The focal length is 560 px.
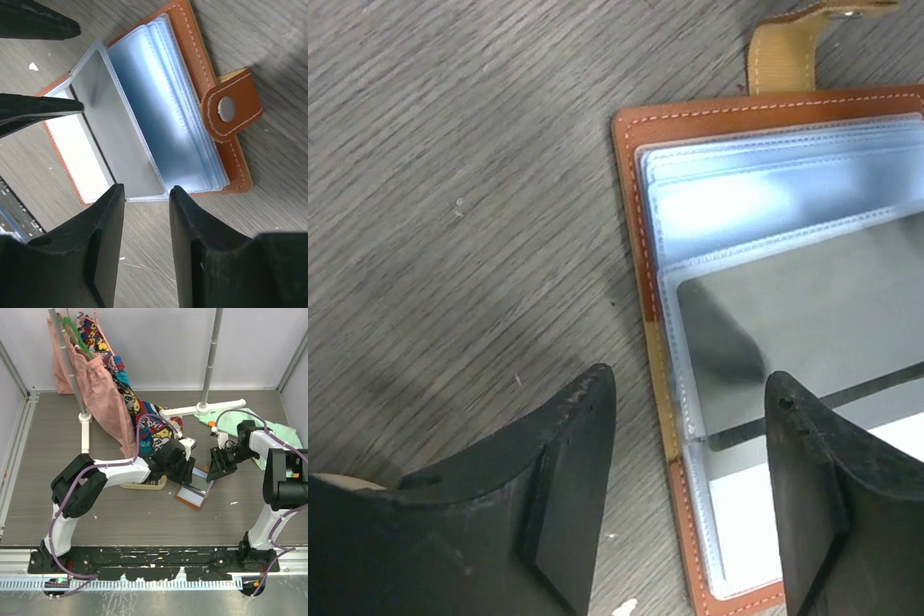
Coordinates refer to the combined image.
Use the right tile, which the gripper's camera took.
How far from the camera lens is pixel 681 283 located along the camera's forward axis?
0.14 meters

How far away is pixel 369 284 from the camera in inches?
5.79

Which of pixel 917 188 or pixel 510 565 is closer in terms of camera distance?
pixel 510 565

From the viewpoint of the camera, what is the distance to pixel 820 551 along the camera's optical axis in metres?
0.07

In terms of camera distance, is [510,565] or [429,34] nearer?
[510,565]

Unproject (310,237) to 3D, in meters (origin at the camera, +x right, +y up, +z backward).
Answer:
(-0.072, 0.017, -0.144)

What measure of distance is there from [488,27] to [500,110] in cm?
2.0

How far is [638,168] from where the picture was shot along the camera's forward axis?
149 millimetres

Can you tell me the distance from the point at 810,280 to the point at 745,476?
0.201 ft

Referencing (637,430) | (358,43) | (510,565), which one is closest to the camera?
(510,565)

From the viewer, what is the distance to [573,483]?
0.10 meters

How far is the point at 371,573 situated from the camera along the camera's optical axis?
47 millimetres

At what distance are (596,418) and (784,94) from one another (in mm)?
106

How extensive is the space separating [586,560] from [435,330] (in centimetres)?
7.2

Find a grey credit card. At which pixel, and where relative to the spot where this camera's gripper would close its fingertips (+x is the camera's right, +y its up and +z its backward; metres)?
(820, 315), offset (0.038, 0.017, -0.002)

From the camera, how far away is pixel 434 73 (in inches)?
5.64

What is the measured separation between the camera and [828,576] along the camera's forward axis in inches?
2.82

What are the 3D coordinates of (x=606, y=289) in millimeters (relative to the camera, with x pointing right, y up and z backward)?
(-2, 5, -158)
